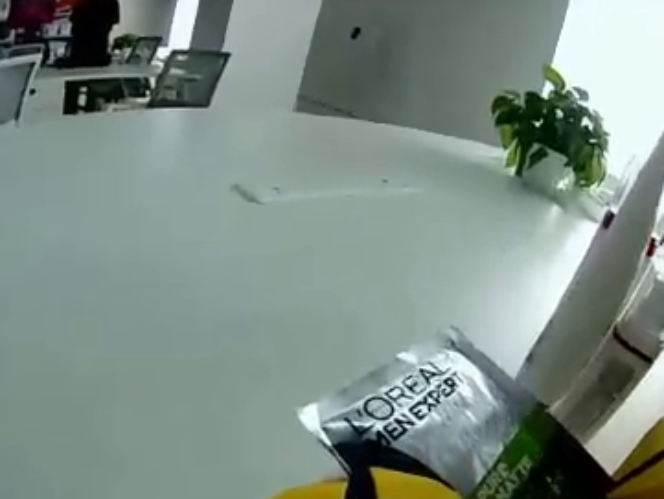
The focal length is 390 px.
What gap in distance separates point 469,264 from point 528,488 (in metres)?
0.29

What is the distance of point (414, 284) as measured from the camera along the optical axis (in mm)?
319

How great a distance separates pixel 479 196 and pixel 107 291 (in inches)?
24.51

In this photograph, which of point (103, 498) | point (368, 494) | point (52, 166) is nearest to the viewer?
point (368, 494)

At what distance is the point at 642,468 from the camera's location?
111 mm

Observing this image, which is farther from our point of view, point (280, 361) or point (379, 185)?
point (379, 185)

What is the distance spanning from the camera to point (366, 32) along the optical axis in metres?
3.02

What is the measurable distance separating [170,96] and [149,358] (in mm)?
2136

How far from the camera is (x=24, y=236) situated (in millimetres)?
255

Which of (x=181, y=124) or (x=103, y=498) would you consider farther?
(x=181, y=124)

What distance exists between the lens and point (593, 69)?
1915 mm

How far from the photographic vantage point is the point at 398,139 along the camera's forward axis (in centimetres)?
103.5

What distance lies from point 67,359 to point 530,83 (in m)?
2.75

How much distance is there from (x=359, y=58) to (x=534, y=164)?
2.65 metres

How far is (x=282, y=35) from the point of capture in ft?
8.41

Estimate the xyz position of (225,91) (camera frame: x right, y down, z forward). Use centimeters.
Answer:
(-76.3, -114.8, 255.8)

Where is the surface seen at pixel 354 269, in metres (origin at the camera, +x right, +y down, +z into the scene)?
(0.018, 0.016, 0.319)

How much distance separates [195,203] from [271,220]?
8.0 cm

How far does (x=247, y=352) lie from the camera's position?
20.8 cm

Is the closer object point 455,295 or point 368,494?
point 368,494

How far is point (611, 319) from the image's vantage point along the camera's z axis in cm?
14.3

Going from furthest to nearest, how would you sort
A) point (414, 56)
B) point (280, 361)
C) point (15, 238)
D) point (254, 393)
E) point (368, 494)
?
point (414, 56) → point (15, 238) → point (280, 361) → point (254, 393) → point (368, 494)

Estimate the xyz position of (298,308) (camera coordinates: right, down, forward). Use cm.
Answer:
(-2.2, 3.9, 25.4)
